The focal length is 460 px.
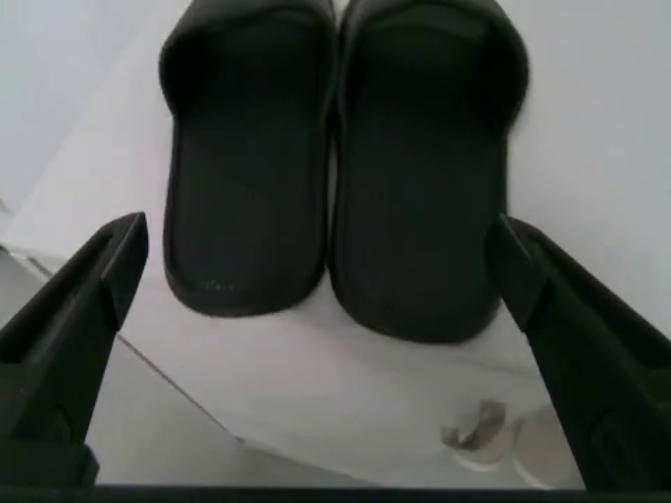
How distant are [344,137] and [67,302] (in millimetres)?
160

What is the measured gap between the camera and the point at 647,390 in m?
0.079

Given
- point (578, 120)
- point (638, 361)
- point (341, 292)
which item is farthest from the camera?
point (578, 120)

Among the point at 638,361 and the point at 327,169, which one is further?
the point at 327,169

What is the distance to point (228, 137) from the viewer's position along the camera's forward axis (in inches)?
8.76

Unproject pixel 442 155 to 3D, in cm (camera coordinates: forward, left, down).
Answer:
(21.9, -4.9, -4.5)

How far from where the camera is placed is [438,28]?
0.724ft

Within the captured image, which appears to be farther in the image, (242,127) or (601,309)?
(242,127)

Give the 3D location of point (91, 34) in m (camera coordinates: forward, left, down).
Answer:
(0.477, 0.271, -0.242)

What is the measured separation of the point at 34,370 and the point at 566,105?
287 mm

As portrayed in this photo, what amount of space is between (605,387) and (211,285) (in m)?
0.144

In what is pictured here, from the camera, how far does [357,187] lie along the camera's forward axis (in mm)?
209

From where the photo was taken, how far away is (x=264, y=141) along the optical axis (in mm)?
222

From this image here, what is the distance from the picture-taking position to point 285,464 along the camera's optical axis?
0.932 m

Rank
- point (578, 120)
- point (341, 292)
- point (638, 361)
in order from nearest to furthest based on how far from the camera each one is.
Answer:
point (638, 361) < point (341, 292) < point (578, 120)

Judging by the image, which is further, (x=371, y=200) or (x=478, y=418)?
(x=478, y=418)

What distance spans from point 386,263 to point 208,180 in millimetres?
91

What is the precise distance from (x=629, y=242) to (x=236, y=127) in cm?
19.4

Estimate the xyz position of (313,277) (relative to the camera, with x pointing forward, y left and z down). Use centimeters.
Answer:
(19.4, 1.0, 1.1)

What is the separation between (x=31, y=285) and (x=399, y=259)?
3.801ft

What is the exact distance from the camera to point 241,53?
0.736 ft

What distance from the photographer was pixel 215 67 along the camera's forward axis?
22.6cm

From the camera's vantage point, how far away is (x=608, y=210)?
0.234 metres
